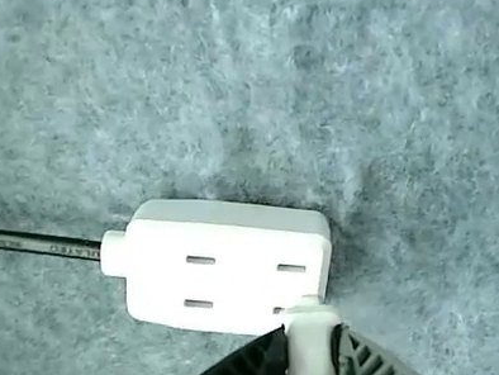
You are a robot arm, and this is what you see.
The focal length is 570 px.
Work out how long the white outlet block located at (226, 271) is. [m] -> 0.060 metres.
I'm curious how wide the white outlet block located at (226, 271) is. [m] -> 0.034 metres.
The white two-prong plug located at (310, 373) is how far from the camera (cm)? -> 12.7 centimetres.
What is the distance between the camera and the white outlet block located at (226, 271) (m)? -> 0.142 metres.
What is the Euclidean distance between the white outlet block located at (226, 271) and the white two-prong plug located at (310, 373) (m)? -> 0.035 metres.
